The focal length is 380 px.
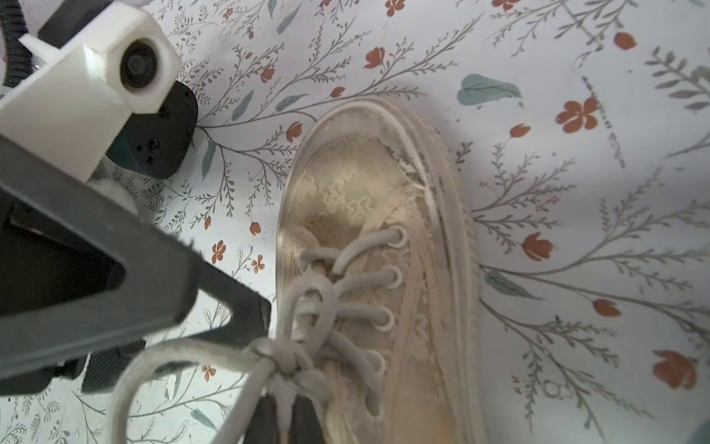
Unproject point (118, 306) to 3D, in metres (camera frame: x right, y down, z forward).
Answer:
(-0.058, 0.019, 0.085)

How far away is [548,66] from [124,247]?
8.28 inches

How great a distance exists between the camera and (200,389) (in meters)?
0.26

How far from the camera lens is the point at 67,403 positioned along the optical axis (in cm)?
32.8

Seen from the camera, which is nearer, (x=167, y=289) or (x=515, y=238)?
(x=167, y=289)

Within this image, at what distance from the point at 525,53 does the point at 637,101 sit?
5.5cm

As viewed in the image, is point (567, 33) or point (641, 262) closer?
point (641, 262)

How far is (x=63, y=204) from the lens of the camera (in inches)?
3.42

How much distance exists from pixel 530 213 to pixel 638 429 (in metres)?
0.08

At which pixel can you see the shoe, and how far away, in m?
[402,343], 0.143 m

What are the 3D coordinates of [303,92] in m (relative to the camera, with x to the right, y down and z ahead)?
(-0.042, -0.095, 0.293)

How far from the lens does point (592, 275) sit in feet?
0.58

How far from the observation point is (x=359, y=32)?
0.28m

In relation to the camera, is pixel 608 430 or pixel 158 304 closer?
pixel 158 304

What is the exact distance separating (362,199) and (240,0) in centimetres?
31.6

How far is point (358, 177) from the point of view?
7.40 inches

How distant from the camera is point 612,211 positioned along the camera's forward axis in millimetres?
180

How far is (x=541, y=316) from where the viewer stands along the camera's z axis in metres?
0.18
